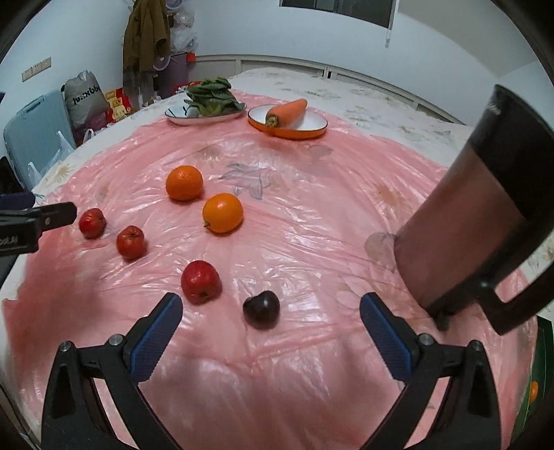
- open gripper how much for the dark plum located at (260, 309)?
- About 2.8 centimeters
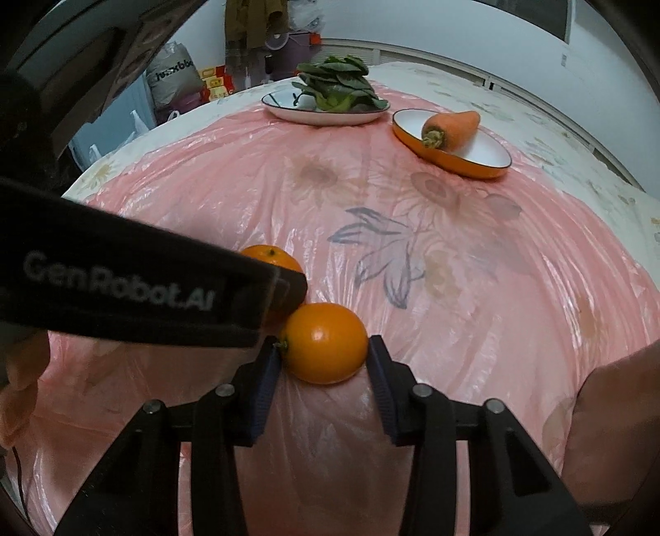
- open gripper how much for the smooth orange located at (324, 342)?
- About 3.7 centimeters
